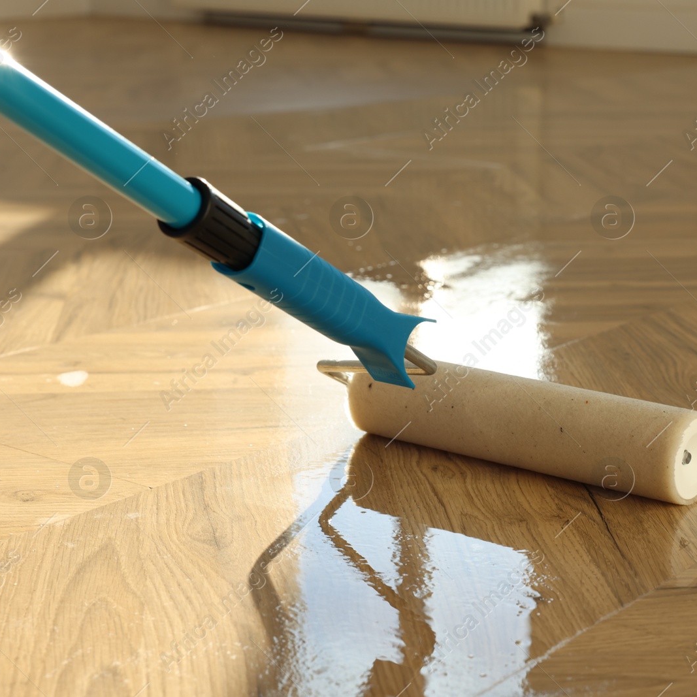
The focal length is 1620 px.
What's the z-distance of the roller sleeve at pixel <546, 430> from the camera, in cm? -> Roughly 100.2 centimeters
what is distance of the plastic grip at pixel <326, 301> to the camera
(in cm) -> Roughly 88.2 centimeters
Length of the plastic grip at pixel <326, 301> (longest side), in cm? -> Roughly 13.0 centimeters
